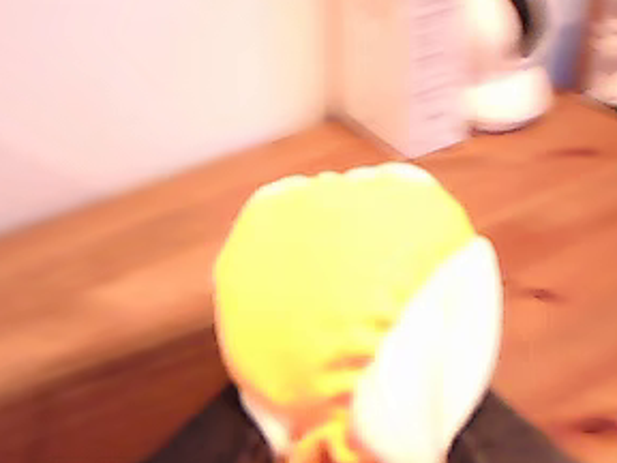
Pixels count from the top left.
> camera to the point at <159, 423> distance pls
11.2 inches.
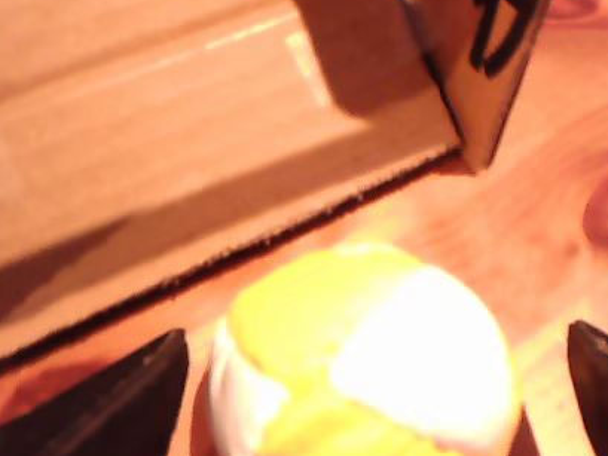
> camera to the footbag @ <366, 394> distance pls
3.9 inches.
